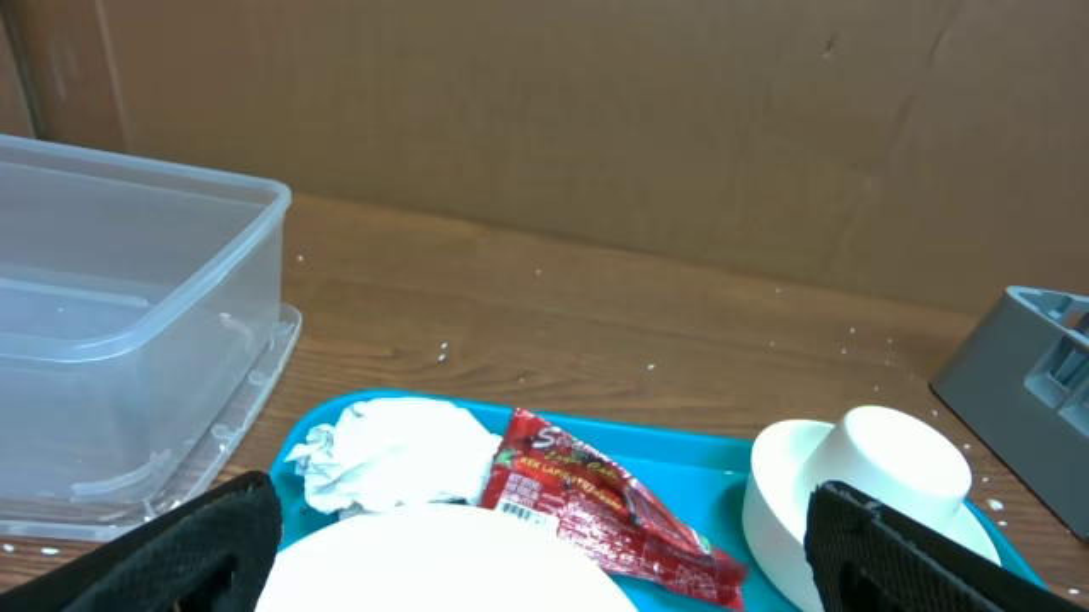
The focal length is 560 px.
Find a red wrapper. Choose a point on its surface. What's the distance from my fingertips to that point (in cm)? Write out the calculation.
Where the fingertips would meet: at (540, 503), depth ≈ 9.5 cm
Red wrapper: at (557, 485), depth ≈ 28.1 cm
Ahead = object depth - fingertip depth = 28.1 - 9.5 = 18.6 cm
Right of the fingertips ≈ 0.7 cm
Down from the fingertips ≈ 5.6 cm
Total distance = √(ahead² + right² + down²) = √(18.6² + 0.7² + 5.6²) = 19.4 cm
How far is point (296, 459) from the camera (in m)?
0.259
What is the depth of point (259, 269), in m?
0.316
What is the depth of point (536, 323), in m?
0.462
